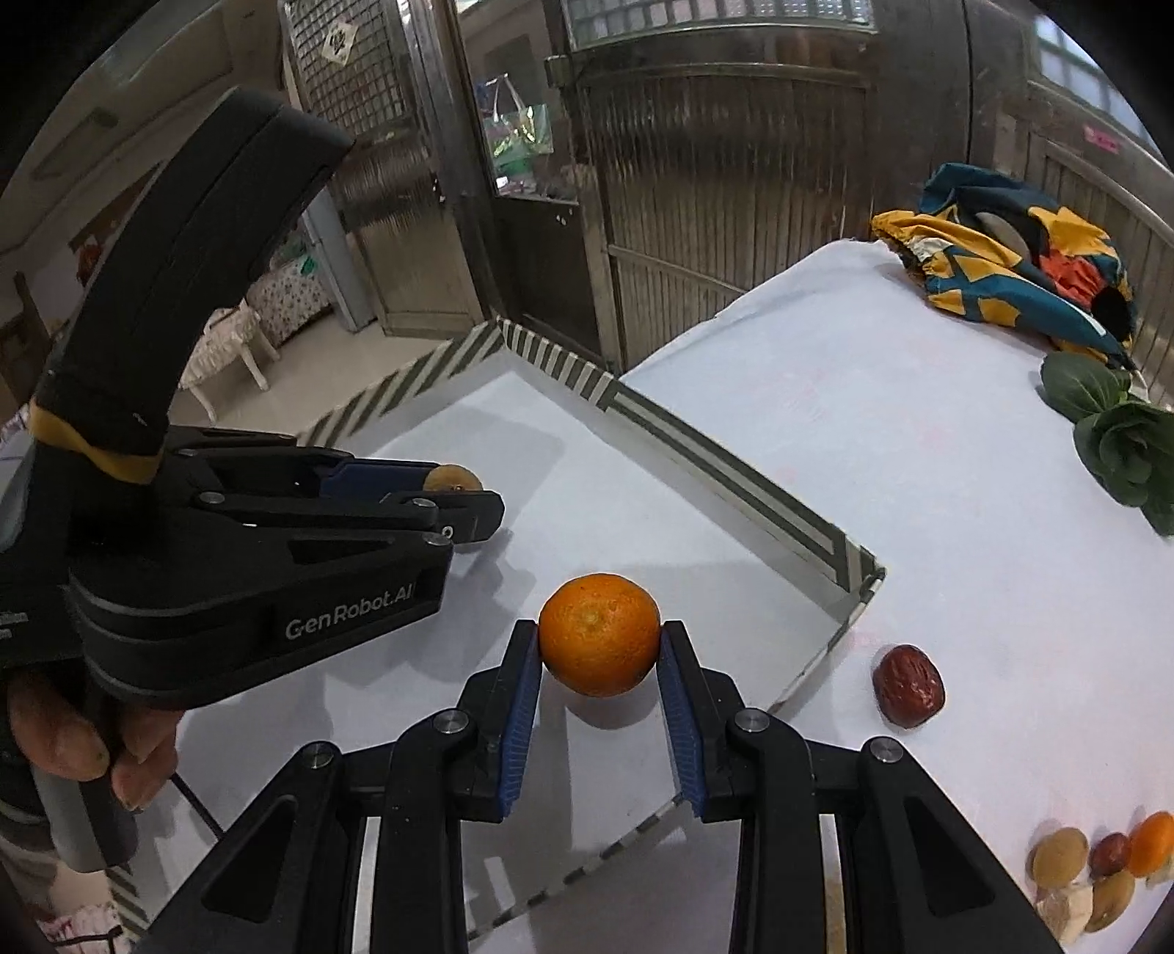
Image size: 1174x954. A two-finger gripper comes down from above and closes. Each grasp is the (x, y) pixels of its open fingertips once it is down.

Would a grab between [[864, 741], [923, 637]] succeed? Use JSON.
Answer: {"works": true}

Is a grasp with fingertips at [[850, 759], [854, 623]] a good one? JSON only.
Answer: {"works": false, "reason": "misses"}

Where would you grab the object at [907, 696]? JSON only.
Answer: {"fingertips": [[857, 720], [940, 666]]}

